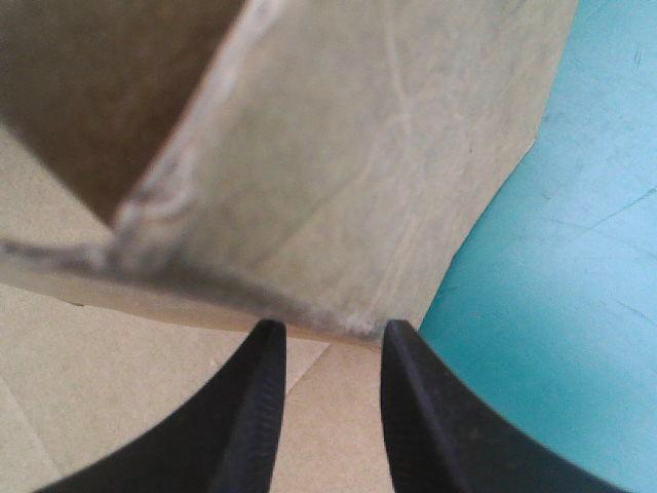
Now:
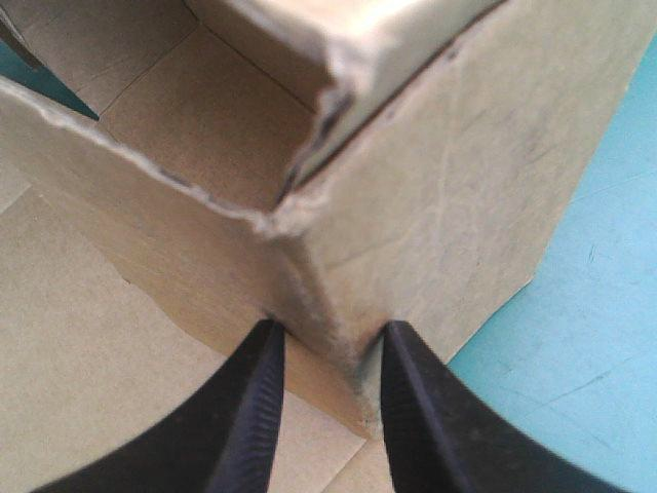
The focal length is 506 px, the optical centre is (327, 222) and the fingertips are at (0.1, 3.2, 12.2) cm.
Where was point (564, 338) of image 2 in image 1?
[609, 155]
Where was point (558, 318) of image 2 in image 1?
[600, 135]
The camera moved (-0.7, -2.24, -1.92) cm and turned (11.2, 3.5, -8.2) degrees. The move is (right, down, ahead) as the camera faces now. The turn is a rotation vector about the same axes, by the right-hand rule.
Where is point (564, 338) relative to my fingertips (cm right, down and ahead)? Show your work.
In image 1: (609, 155)
Lens distortion: small
Corrected for the turn = (609, 155) rotated by (-11.2, -3.5, 8.2) degrees = (569, 292)
Shift in y = 292 - 338 = -46 px
Pixels from centre = 292 - 222 = 70 px
Depth = (focal length · move down - pixels from centre · move ahead) / shift = (506 · (-2.24) - 70 · (-1.92)) / (-46) = (-1133.44 - (-134.4)) / (-46) = -999.04 / (-46) = 21.7 cm
Right of the camera ≈ 10.0 cm
Down from the camera ≈ 4.9 cm
From the fingertips = (right, down, depth) - fingertips = (10.0, 4.9, 21.7) - (0.1, 3.2, 12.2) = (9.9, 1.7, 9.5) cm
Between the fingers? no
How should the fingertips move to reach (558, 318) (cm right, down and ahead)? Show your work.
In image 1: (600, 135)
Lens distortion: small
Corrected for the turn = (600, 135) rotated by (-11.2, -3.5, 8.2) degrees = (562, 272)
Shift in y = 272 - 318 = -46 px
Pixels from centre = 272 - 222 = 50 px
Depth = (focal length · move down - pixels from centre · move ahead) / shift = (506 · (-2.24) - 50 · (-1.92)) / (-46) = (-1133.44 - (-96)) / (-46) = -1037.44 / (-46) = 22.6 cm
Right of the camera = (x - centre x) · depth / focal length = (558 - 327) · 22.6 / 506 = 10.3 cm
Down from the camera = (y - centre y) · depth / focal length = (318 - 222) · 22.6 / 506 = 4.3 cm
From the fingertips = (right, down, depth) - fingertips = (10.3, 4.3, 22.6) - (0.1, 3.2, 12.2) = (10.2, 1.1, 10.4) cm
Between the fingers? no
